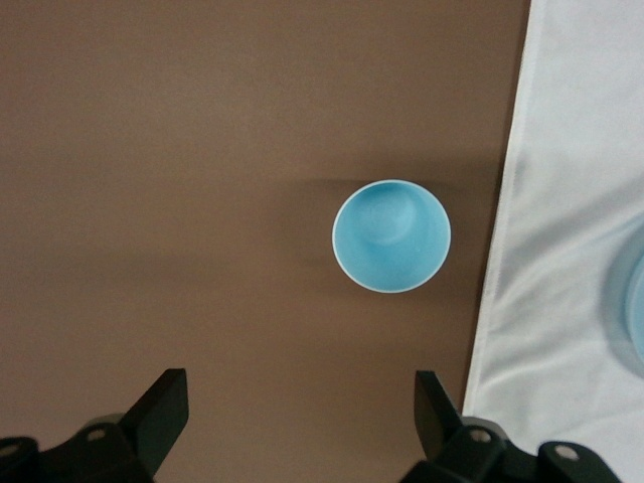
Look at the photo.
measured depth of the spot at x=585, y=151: 309 millimetres
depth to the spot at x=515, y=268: 338 millimetres
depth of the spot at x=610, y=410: 367 millimetres
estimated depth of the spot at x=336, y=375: 378 millimetres
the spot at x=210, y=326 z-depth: 373 millimetres
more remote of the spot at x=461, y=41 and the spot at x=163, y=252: the spot at x=163, y=252
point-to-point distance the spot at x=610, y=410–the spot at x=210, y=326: 388 millimetres
